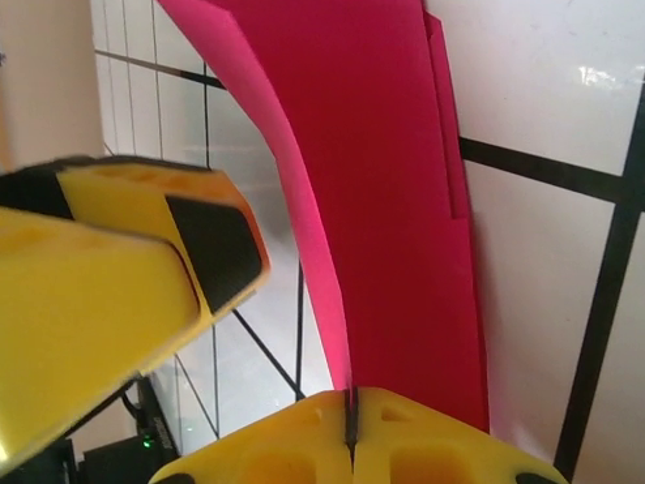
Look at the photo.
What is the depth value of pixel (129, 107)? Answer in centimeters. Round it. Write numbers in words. Forty-two centimetres.
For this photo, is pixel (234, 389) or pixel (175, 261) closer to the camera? Pixel (175, 261).
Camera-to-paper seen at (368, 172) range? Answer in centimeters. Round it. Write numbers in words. Ten centimetres.
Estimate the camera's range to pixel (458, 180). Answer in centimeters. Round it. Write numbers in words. Ten centimetres.
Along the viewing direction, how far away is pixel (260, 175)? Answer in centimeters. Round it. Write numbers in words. Nineteen centimetres.
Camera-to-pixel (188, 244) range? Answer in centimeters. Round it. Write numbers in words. Eleven centimetres.
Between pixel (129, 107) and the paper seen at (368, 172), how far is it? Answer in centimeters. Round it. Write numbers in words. Thirty-seven centimetres.
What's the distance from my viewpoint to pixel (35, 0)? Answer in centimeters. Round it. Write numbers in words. Fifty-five centimetres.
